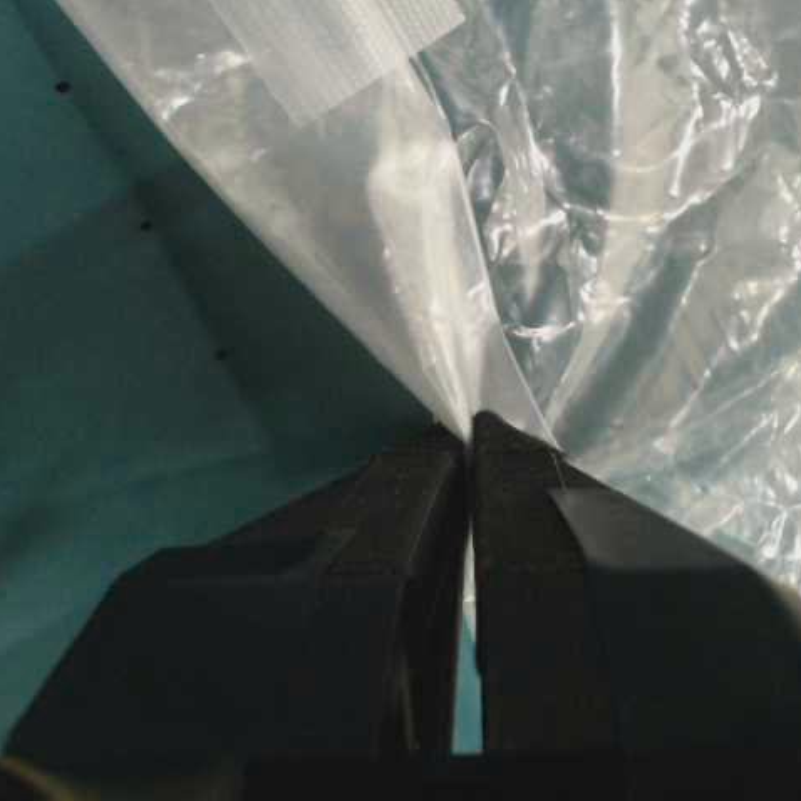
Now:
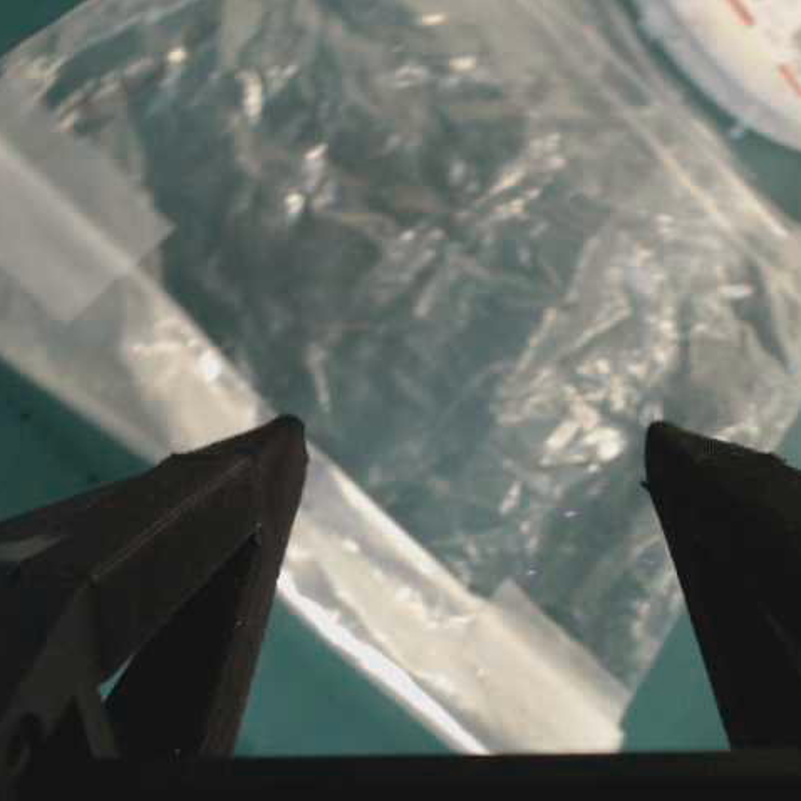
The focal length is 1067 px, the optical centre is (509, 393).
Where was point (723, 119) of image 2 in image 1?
out of view
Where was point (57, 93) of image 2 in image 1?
out of view
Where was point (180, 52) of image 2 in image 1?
out of view
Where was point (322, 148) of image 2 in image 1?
out of view
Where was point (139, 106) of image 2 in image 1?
out of view
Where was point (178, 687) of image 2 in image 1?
on the gripper
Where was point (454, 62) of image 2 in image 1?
out of view
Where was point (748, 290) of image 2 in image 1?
out of view
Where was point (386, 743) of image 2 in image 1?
out of view
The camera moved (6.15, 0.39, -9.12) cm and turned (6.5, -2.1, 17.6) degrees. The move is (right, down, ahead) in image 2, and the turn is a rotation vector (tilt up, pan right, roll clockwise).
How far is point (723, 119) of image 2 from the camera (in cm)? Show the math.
Same point in image 1: out of view, so can't triangulate
Estimated depth ≈ 35.5 cm
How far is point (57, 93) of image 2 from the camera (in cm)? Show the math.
Same point in image 1: out of view, so can't triangulate
Estimated depth ≈ 24.7 cm
